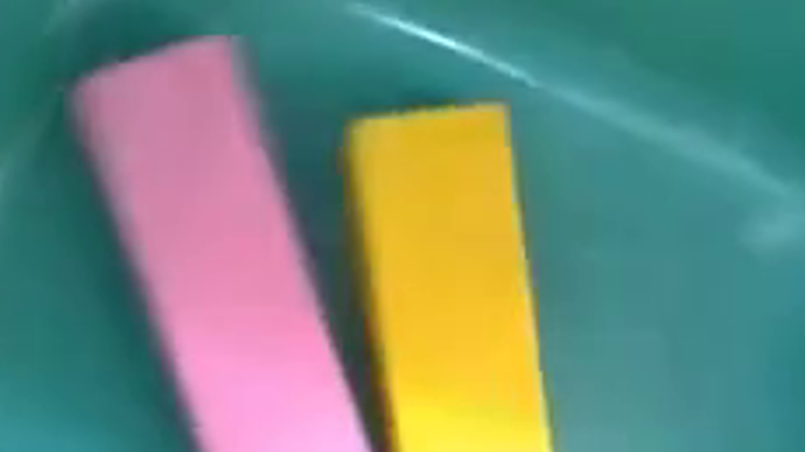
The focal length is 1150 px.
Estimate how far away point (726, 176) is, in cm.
19.8
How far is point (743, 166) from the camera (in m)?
0.198
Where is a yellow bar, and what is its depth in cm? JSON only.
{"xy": [432, 155], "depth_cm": 17.2}
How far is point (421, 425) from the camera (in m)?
0.173
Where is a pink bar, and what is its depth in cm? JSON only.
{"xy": [166, 106], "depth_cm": 16.4}
